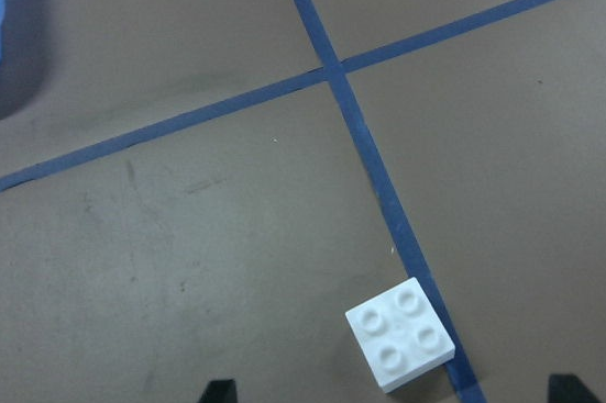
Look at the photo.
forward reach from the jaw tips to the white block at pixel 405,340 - 0.032 m
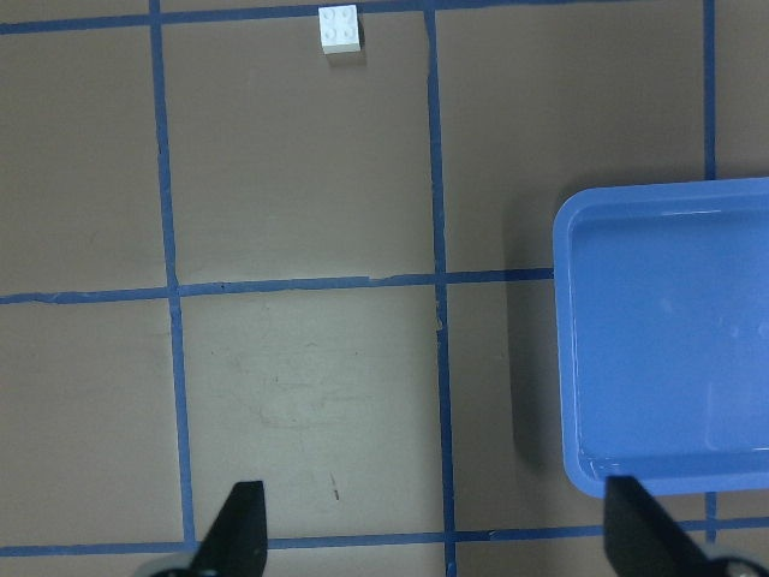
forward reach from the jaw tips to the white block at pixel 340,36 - 0.344 m
